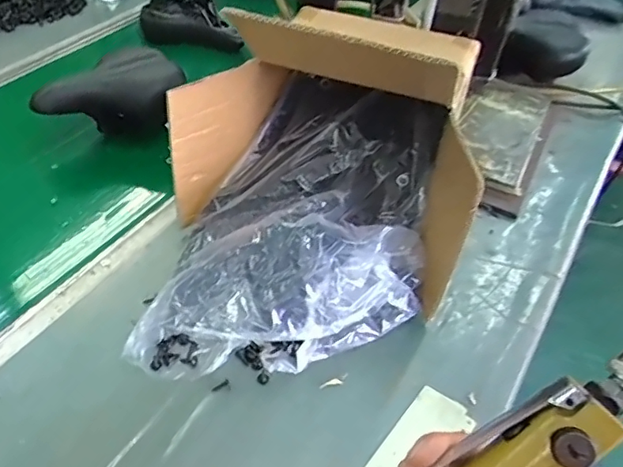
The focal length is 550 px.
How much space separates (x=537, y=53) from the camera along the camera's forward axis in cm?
119.6

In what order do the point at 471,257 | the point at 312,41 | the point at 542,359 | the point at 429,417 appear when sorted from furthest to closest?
the point at 542,359 → the point at 471,257 → the point at 429,417 → the point at 312,41

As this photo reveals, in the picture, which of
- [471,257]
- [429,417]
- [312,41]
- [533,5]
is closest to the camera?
[312,41]

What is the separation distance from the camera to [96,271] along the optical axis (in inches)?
28.18

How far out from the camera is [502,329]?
71.8 cm

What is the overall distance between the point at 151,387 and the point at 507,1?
72.9cm

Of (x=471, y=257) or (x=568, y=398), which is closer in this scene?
(x=568, y=398)

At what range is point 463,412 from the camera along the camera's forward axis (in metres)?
0.634

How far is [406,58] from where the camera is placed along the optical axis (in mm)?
514

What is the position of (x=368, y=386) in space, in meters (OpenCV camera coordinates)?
(0.064, 0.176, 0.647)

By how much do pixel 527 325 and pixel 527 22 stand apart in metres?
0.759

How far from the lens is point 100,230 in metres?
0.783

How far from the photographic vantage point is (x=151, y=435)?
0.569 m

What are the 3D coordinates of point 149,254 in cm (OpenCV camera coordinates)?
(-22.5, 2.9, 74.7)

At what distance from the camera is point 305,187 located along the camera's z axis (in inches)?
27.79

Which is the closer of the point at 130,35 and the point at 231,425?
the point at 231,425

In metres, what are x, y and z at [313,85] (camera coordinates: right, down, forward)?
(0.001, -0.199, 0.742)

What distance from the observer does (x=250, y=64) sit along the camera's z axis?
0.667 metres

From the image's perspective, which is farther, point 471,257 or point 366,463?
point 471,257

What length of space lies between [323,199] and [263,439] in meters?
0.271

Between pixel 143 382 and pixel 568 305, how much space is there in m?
1.606

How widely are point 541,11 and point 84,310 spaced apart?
3.816 feet

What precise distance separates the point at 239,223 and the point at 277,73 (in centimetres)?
20.4
